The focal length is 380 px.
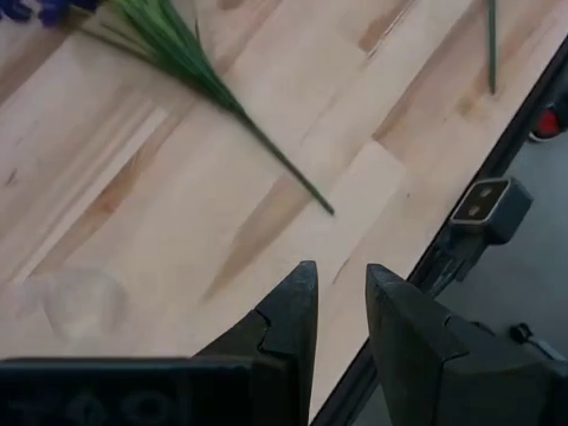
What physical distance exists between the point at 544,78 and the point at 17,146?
443 millimetres

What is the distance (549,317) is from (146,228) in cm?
145.7

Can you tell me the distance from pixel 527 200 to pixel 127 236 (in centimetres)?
29.3

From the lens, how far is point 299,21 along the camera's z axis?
31.2cm

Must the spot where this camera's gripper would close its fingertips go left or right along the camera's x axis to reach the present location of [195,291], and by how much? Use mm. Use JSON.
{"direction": "left", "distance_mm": 82}

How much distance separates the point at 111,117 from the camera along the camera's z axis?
28.7cm

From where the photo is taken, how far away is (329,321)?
0.976 ft

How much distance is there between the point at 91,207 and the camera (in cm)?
28.1

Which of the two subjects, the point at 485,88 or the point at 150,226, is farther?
the point at 485,88

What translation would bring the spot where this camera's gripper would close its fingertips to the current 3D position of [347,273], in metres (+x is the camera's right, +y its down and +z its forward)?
(0.033, 0.029, 0.194)

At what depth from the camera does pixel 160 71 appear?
0.294 meters

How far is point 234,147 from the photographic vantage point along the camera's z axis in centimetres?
29.8

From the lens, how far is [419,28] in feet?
1.075

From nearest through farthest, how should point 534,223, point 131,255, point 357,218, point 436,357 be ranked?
point 436,357 < point 131,255 < point 357,218 < point 534,223

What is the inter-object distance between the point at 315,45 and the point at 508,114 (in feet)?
0.610

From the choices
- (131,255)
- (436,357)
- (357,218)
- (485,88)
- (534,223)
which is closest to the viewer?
(436,357)

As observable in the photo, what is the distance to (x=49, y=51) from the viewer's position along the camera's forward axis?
11.20 inches

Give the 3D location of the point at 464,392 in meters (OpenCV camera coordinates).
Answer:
(0.026, 0.026, 0.053)

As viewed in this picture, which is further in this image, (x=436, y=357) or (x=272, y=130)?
(x=272, y=130)

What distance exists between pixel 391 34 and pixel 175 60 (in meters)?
0.180

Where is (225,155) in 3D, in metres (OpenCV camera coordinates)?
(-0.044, -0.044, 0.296)

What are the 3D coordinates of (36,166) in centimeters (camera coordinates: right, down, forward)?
(-17.2, -3.3, 27.8)

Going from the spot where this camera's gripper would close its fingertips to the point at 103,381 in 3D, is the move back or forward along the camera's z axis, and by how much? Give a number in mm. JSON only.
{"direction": "back", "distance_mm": 73}

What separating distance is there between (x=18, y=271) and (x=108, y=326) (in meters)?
0.070

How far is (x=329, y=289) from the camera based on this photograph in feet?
0.983

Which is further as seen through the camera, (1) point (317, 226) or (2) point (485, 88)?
(2) point (485, 88)

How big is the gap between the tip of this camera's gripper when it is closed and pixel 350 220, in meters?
0.202
